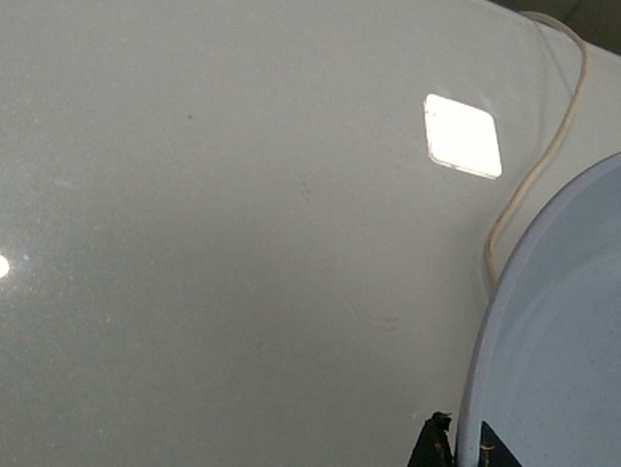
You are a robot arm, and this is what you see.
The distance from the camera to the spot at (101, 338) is 13.2 inches.
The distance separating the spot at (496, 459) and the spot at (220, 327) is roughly 11.5 inches.
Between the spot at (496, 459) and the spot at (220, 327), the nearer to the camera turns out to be the spot at (496, 459).
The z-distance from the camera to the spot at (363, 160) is 18.8 inches.
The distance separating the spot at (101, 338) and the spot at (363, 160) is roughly 9.1 inches.
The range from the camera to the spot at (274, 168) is 17.4 inches.
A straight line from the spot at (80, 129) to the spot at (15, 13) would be 3.8 inches long.
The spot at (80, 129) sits 15.9 inches from the camera.
